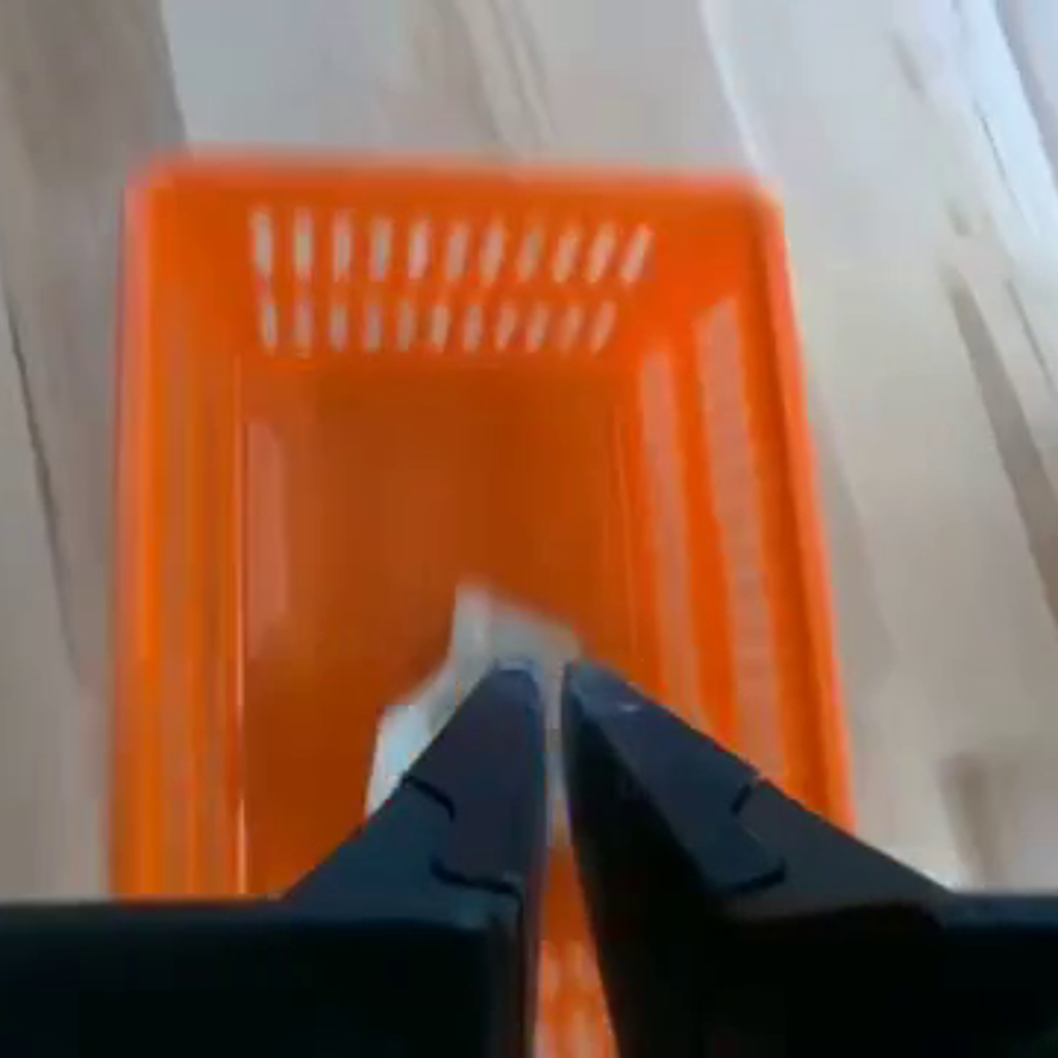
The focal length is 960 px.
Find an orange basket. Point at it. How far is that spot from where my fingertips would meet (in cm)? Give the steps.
Where the fingertips would meet: pixel (556, 695), depth ≈ 10.9 cm
Orange basket: pixel (465, 371), depth ≈ 21.4 cm
Forward = object depth - fingertip depth = 21.4 - 10.9 = 10.5 cm
Right of the fingertips ≈ -1.0 cm
Down from the fingertips ≈ -5.5 cm
Distance = sqrt(forward^2 + right^2 + down^2) = sqrt(10.5^2 + (-1.0)^2 + (-5.5)^2) = 11.9 cm
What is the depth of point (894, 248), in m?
0.243
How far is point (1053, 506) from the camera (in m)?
0.234
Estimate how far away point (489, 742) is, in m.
0.082
